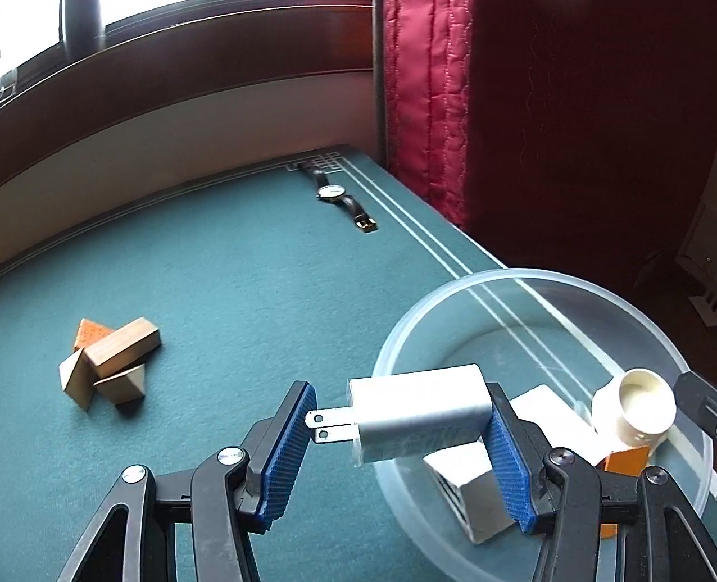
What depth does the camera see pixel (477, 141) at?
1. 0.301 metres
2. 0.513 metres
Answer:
1
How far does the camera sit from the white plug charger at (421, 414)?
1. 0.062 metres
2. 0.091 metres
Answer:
2
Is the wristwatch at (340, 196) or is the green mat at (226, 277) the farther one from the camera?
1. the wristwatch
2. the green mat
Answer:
1
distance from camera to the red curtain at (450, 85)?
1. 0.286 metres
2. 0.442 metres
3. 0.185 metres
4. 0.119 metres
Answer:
1
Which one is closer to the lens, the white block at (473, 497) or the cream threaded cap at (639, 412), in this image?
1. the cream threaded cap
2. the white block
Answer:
2
